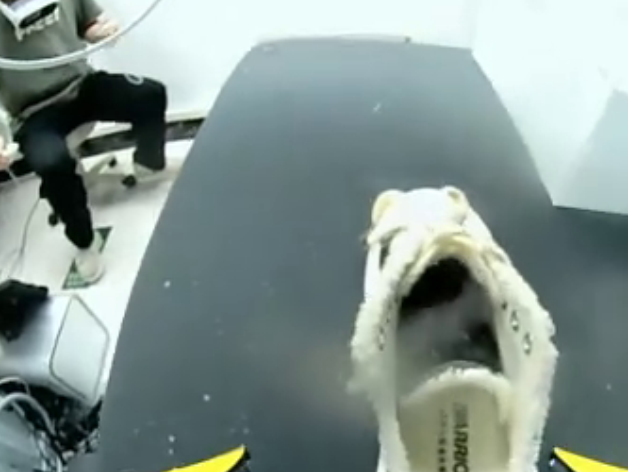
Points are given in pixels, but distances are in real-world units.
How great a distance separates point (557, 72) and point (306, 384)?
368 mm

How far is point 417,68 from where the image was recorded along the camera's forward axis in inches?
21.15

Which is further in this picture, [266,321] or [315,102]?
[315,102]

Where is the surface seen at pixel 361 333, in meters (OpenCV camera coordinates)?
(0.019, 0.039, 0.156)

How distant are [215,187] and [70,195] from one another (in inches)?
43.41

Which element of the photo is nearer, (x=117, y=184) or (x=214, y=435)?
(x=214, y=435)

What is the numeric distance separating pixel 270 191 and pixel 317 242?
7.9 centimetres

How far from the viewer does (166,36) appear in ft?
4.71

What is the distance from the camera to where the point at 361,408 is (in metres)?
0.23

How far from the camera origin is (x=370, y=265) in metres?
0.29

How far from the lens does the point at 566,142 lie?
1.030 feet

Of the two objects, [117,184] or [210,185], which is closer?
[210,185]

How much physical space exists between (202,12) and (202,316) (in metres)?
1.49

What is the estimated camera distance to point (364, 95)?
1.575ft

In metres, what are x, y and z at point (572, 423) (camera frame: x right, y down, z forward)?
(0.169, 0.121, 0.201)

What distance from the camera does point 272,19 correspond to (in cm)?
138.7

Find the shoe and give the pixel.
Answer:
[451,401]

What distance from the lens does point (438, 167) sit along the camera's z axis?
37.8 cm
